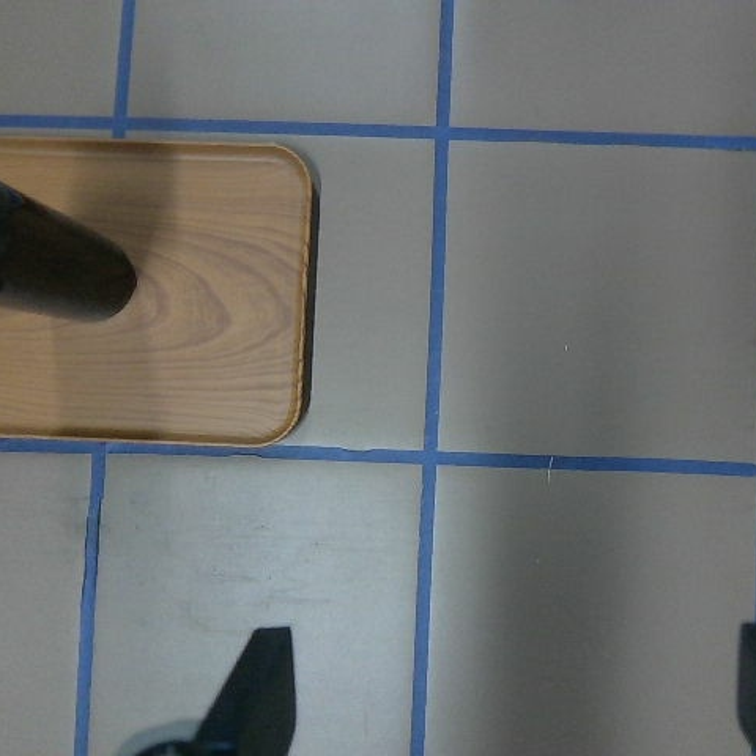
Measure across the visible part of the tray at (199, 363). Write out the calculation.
True size ≈ 22.0 cm
Opposite edges: (123, 438), (132, 140)
Apparent size = √((132 - 123)² + (438 - 140)²) = 298 px
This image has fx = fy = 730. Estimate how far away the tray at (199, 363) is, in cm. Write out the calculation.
Depth = focal length · true size / apparent size = 730 · 22.0 / 298 = 53.9 cm
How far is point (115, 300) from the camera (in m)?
0.518
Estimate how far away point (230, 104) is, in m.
0.543
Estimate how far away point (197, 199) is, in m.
0.539
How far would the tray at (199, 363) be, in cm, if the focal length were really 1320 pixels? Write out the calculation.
Depth = focal length · true size / apparent size = 1320 · 22.0 / 298 = 97.4 cm
